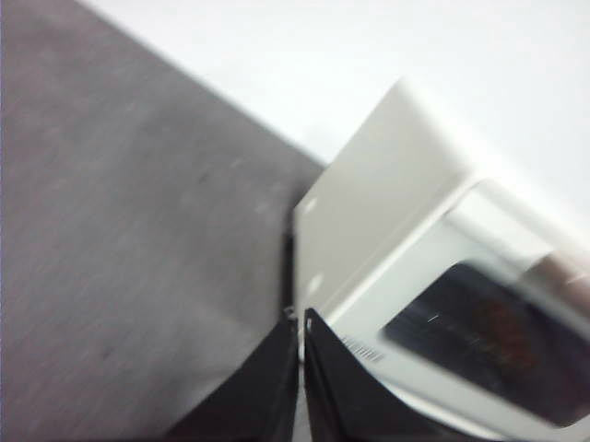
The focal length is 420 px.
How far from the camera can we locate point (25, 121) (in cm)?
35.9

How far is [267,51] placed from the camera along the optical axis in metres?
0.65

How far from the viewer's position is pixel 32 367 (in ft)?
0.72

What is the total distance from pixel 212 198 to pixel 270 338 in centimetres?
36.4

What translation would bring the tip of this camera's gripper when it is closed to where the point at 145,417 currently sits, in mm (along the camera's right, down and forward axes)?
(-88, 83, 103)

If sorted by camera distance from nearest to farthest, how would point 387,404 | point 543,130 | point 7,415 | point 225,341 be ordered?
point 387,404, point 7,415, point 225,341, point 543,130

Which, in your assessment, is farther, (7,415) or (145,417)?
(145,417)

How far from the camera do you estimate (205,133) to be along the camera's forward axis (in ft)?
1.82

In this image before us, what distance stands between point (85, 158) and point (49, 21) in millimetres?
280

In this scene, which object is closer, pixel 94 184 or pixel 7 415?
pixel 7 415

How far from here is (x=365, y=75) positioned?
67.1 centimetres

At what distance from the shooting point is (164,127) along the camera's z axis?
1.645 ft

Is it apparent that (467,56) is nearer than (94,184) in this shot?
No

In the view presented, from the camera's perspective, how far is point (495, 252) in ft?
0.87

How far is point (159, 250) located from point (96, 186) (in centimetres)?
7.9

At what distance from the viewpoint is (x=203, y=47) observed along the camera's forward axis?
2.136 feet

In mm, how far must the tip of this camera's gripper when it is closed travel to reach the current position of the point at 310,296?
203

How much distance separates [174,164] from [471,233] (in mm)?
319

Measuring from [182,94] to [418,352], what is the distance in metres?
0.48

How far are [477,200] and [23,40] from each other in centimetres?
49.3

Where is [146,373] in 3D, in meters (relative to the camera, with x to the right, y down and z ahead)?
(-0.095, 0.092, 0.255)

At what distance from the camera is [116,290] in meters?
0.29

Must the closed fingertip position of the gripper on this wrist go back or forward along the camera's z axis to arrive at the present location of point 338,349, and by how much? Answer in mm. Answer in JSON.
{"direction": "back", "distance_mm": 40}

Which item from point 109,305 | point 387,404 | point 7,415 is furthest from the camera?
point 109,305

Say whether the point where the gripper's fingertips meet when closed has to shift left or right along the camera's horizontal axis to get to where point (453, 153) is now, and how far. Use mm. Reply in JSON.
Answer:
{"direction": "right", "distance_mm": 94}

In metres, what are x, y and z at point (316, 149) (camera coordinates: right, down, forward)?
(0.026, -0.128, 0.741)

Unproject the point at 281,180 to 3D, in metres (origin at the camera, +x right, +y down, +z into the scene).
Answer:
(-0.029, -0.057, 0.589)
